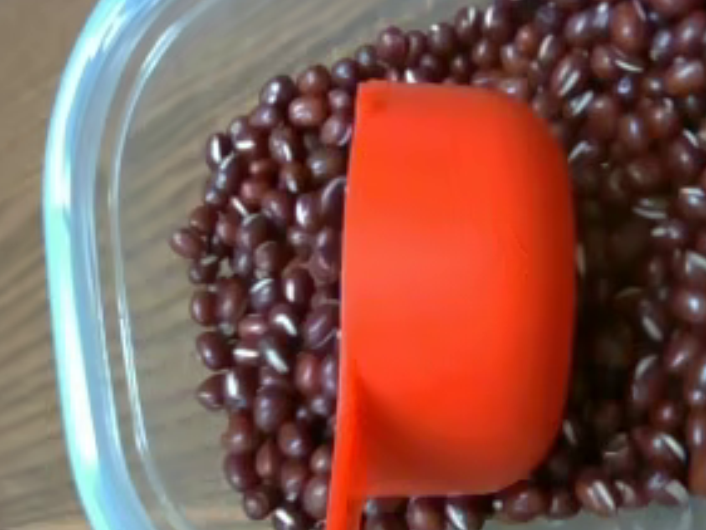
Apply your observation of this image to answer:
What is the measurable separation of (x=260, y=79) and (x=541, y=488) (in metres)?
0.14

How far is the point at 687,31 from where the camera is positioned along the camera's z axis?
0.12m

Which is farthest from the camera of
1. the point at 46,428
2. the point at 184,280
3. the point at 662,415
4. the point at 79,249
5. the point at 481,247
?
the point at 46,428

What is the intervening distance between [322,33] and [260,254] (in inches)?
3.54

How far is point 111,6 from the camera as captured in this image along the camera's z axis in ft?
0.47

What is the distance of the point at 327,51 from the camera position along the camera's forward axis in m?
0.22

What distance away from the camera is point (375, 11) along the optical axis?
207mm

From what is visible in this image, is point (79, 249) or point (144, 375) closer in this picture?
point (79, 249)

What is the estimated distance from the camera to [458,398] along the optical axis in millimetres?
100

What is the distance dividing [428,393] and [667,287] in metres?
0.05

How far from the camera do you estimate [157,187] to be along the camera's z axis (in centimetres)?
25.2

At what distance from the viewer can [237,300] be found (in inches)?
5.96

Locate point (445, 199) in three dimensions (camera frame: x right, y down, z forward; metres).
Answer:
(0.011, -0.008, 0.101)

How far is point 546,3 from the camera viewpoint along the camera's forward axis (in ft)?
0.47

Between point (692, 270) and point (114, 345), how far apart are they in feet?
0.61

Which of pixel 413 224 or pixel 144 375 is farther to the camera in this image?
pixel 144 375

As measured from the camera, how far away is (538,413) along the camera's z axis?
0.10m

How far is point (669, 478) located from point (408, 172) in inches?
2.46

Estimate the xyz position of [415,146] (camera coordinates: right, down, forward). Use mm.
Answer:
(8, -15, 106)

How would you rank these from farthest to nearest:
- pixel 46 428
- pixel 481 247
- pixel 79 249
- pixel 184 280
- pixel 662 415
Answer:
1. pixel 46 428
2. pixel 184 280
3. pixel 79 249
4. pixel 662 415
5. pixel 481 247

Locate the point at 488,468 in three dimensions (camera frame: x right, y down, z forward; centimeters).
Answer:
(1.8, 2.7, 10.6)

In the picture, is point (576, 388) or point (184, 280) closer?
point (576, 388)

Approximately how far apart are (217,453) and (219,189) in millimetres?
91
